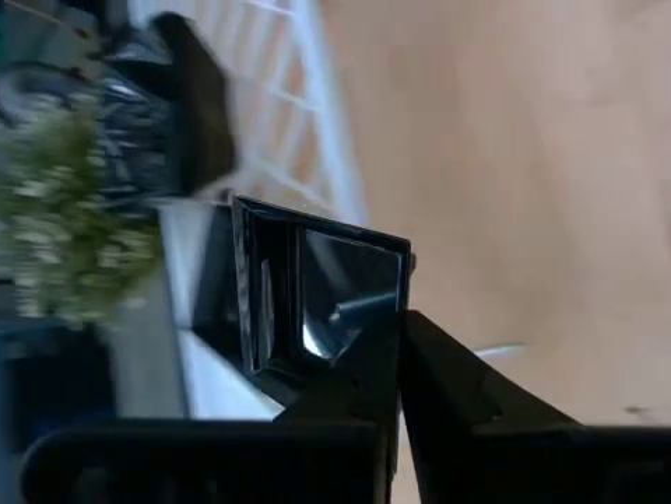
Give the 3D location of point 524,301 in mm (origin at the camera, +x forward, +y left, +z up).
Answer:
(286, -122, -32)

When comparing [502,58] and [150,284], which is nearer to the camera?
[502,58]

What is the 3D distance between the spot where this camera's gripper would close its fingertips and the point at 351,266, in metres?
0.025

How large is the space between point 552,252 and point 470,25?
167 mm

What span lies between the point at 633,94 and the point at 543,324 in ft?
0.466

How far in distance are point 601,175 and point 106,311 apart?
382 millimetres

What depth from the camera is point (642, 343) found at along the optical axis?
0.242 m

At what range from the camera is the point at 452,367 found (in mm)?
76

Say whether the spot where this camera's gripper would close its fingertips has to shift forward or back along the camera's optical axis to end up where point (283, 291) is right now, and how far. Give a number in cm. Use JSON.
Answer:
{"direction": "forward", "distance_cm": 3.3}

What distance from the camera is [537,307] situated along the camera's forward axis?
280mm

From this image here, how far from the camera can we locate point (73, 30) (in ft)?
9.443

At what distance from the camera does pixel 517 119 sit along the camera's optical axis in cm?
28.9

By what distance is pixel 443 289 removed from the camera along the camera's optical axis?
32.4 centimetres

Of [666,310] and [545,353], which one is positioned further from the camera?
[545,353]

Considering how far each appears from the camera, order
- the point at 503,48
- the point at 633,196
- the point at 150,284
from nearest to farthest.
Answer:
1. the point at 633,196
2. the point at 503,48
3. the point at 150,284

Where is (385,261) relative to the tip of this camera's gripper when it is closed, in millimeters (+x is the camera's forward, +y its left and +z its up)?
(8, 2, 18)

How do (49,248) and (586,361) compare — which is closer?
(586,361)

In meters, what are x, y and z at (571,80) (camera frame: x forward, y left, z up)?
(0.267, -0.143, 0.104)

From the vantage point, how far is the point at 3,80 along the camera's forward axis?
2335 mm

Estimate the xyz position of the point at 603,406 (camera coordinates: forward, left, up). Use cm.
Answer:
(25.4, -15.6, -9.0)

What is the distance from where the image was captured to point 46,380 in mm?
2508

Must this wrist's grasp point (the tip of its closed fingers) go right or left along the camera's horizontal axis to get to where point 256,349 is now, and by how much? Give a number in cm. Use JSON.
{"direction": "left", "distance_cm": 4.0}

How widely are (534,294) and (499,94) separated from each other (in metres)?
0.134

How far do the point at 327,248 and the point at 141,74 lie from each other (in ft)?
0.508

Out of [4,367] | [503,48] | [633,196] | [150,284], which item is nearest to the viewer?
[633,196]

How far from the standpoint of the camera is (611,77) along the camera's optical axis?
25.3cm

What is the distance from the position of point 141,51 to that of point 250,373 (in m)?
0.165
